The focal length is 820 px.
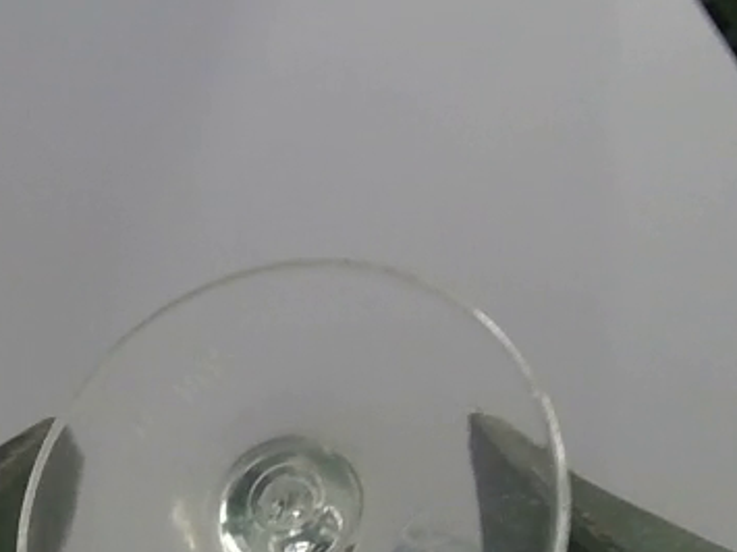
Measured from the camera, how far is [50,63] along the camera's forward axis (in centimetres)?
59.6

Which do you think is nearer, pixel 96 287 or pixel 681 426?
pixel 96 287

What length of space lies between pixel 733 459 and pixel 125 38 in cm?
56.6

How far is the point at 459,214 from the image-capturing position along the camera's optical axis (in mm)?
624

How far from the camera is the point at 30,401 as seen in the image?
59.4 cm

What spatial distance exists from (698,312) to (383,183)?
0.863ft

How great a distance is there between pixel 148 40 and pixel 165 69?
2.4 cm

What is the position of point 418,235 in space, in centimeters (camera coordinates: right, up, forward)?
(3.6, 2.9, 62.1)

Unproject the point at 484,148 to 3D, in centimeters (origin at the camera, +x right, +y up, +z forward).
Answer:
(8.6, 9.5, 62.6)

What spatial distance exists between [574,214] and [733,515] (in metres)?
0.27

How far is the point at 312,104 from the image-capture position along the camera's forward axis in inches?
24.15

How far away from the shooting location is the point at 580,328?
0.63 m

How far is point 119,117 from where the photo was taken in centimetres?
60.0

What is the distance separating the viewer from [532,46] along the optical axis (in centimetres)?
63.1

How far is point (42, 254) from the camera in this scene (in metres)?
0.59

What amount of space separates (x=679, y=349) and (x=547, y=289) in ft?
0.38

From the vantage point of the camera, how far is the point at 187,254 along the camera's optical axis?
605 mm

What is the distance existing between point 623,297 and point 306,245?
246mm

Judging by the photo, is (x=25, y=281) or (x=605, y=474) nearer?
(x=25, y=281)

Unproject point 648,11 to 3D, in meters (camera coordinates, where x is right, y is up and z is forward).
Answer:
(0.210, 0.198, 0.642)
